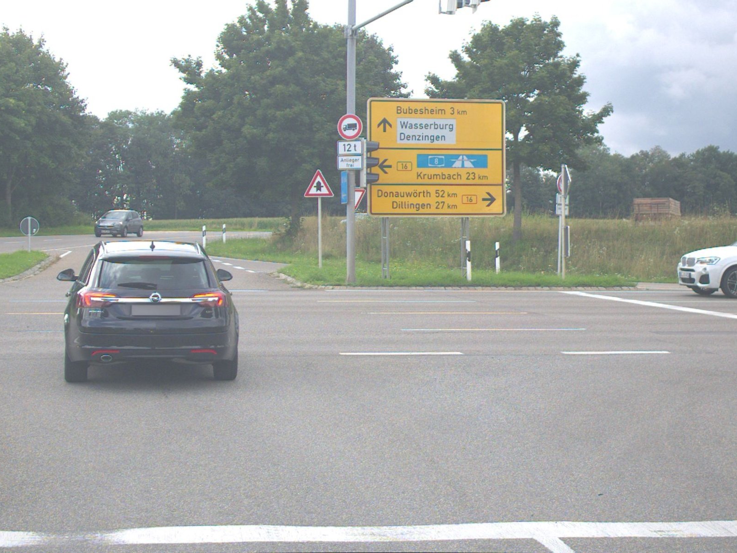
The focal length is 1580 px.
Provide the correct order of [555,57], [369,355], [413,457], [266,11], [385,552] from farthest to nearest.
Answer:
[266,11] → [555,57] → [369,355] → [413,457] → [385,552]

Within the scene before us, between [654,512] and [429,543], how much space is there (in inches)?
63.7

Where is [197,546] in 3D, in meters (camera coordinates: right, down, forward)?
(-0.90, 1.40, 8.27)

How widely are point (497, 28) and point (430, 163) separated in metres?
20.5

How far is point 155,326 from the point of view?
615 inches

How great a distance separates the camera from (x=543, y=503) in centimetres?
970

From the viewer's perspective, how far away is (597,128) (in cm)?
5564

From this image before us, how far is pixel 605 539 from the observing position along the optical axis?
8522 millimetres

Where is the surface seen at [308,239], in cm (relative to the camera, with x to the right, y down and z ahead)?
(-254, -157, 6723)

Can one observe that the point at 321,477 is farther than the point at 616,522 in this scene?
Yes

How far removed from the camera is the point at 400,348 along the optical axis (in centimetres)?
2120

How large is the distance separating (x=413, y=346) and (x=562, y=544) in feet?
43.3

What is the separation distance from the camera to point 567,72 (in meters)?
53.9

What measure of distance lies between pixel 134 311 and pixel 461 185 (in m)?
23.0

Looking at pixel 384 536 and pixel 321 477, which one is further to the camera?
pixel 321 477

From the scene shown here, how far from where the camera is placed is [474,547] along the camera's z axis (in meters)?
8.34

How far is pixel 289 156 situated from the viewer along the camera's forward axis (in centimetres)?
6656

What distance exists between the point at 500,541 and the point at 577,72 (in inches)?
1832

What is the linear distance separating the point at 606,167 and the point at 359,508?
4686 cm

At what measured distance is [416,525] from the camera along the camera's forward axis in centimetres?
897

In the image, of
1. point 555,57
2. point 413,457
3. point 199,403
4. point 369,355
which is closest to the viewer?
point 413,457

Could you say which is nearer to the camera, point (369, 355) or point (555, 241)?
point (369, 355)

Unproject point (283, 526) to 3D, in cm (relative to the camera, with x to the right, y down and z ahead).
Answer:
(-48, 139, 883)
